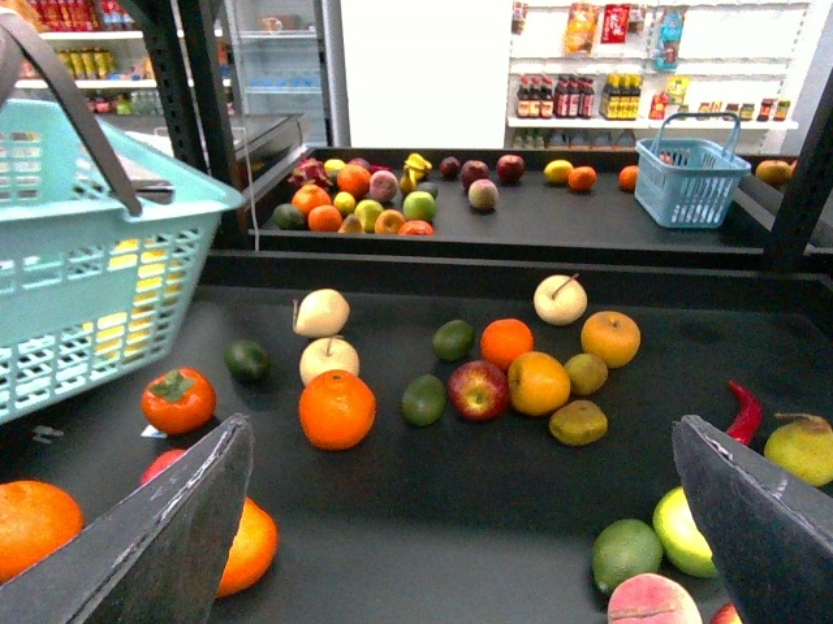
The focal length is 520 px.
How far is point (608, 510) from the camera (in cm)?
57.0
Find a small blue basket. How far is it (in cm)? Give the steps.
Pixel: (686, 182)
Edge pixels: (638, 169), (750, 169)
Apparent size = 750 - 638 = 112 px
True size ≈ 26.6 cm
Distance from the camera = focal length * true size / apparent size = 520 * 26.6 / 112 = 123.5 cm
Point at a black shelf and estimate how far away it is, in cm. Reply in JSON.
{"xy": [430, 520], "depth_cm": 56.2}
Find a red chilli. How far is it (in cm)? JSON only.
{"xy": [745, 412], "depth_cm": 66.9}
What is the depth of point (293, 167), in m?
1.585
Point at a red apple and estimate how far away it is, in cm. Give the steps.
Pixel: (479, 389)
Edge pixels: (448, 390), (508, 390)
Apparent size = 508 - 448 = 60 px
True size ≈ 7.8 cm
Distance from the camera = focal length * true size / apparent size = 520 * 7.8 / 60 = 67.6 cm
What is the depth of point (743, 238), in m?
1.201
